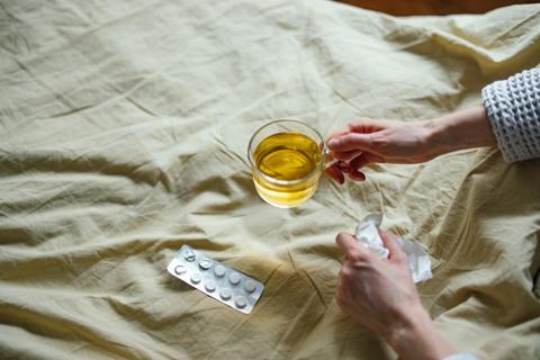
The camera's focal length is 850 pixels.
The width across the clear glass cup works out to 8.2 centimetres.
The distance of the blister pack of pills seen at (216, 279) from the white tissue seen at (407, 246) is about 19.8 centimetres.
Measured end to end, the blister pack of pills seen at (216, 279) is approximately 9.7 centimetres.
